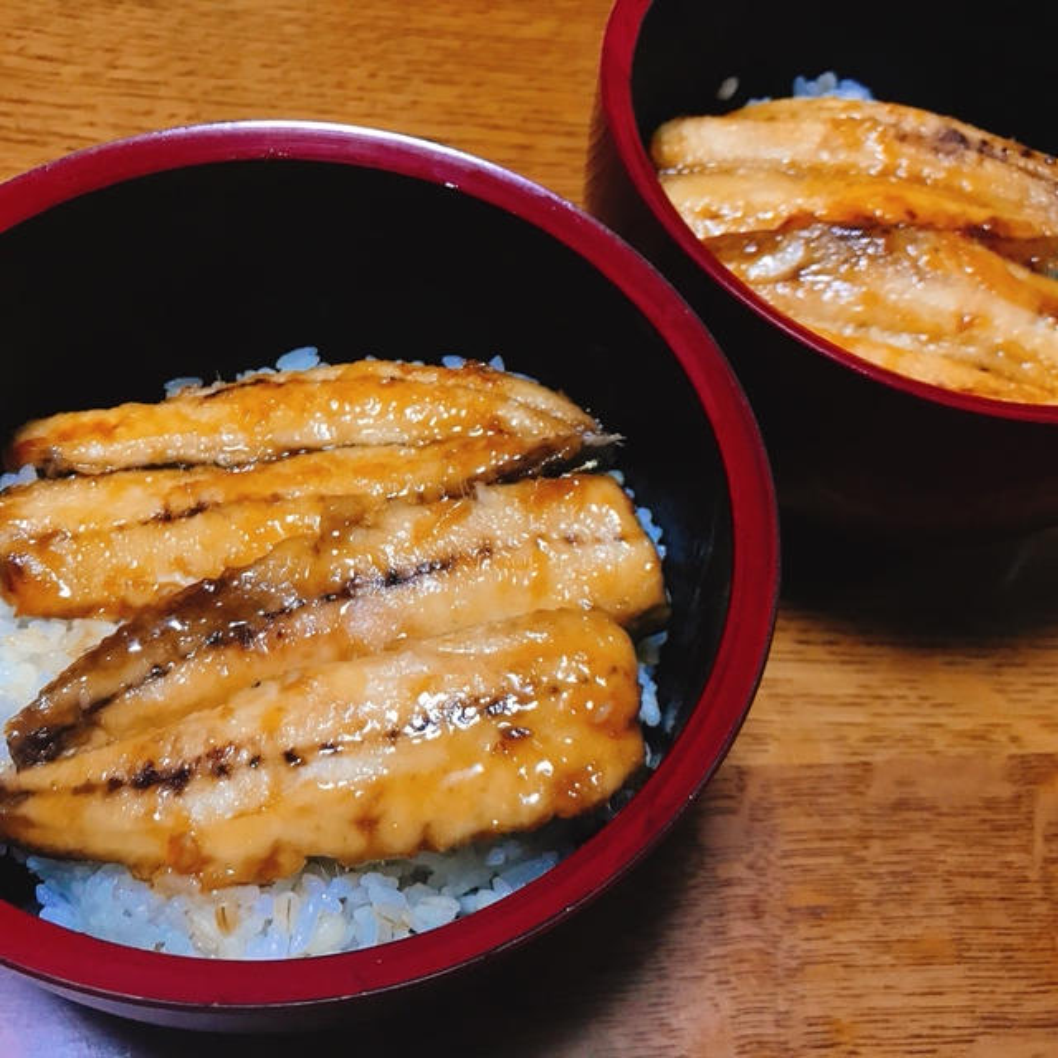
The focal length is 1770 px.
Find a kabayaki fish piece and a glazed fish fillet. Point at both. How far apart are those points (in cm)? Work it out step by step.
Kabayaki fish piece: at (296, 415), depth ~ 32.5 cm
Glazed fish fillet: at (354, 604), depth ~ 29.9 cm
Difference in the image plane ~ 3.6 cm
Depth difference = 32.5 - 29.9 = 2.6 cm
Total distance = sqrt(difference in the image plane**2 + depth difference**2) = sqrt(3.6**2 + 2.6**2) = 4.4 cm
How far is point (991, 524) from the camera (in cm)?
34.2
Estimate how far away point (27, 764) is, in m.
0.285
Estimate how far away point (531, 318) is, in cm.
34.2
